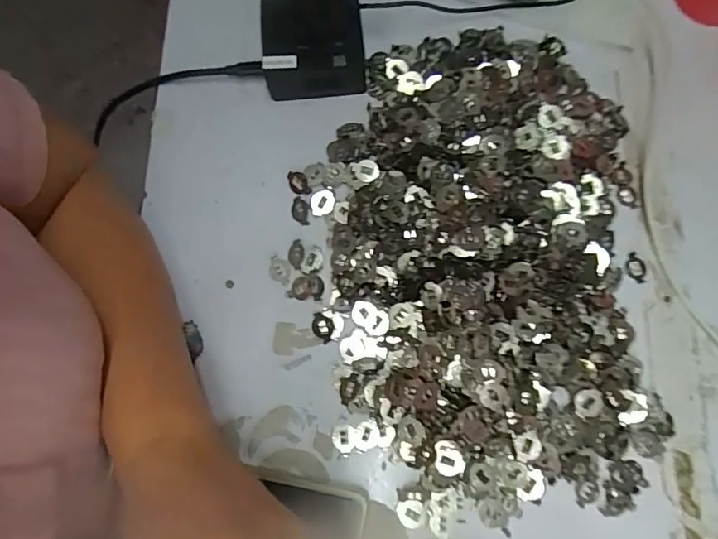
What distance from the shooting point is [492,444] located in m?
0.322

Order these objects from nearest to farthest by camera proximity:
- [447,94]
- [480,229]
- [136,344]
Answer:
[136,344] → [480,229] → [447,94]

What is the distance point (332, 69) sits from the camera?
37.1cm

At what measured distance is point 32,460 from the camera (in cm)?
23.5

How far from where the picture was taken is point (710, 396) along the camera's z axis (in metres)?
0.334

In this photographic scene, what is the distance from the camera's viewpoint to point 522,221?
0.337m

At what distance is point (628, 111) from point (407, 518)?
347 mm

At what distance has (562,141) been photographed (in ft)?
1.197

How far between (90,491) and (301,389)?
0.136 m

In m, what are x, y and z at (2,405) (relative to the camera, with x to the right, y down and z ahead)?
(-0.156, 0.059, 0.220)

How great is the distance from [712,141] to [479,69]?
0.621 feet

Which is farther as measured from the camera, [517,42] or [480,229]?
[517,42]

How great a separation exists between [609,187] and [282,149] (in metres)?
0.251

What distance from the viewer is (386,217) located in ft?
1.156

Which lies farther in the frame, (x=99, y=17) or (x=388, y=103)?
(x=99, y=17)

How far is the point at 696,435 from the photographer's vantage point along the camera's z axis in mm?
328

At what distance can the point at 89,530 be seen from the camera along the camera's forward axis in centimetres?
30.7

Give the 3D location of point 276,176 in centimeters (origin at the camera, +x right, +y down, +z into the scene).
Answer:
(-6.3, -7.1, 37.8)

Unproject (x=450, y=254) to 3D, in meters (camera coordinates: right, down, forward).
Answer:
(0.064, -0.010, 0.338)

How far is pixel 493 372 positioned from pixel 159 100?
33.5 cm

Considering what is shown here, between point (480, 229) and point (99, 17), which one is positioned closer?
point (480, 229)

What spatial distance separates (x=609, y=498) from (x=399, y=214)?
23.6cm

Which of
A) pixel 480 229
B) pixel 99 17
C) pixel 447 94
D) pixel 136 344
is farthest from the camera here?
pixel 99 17
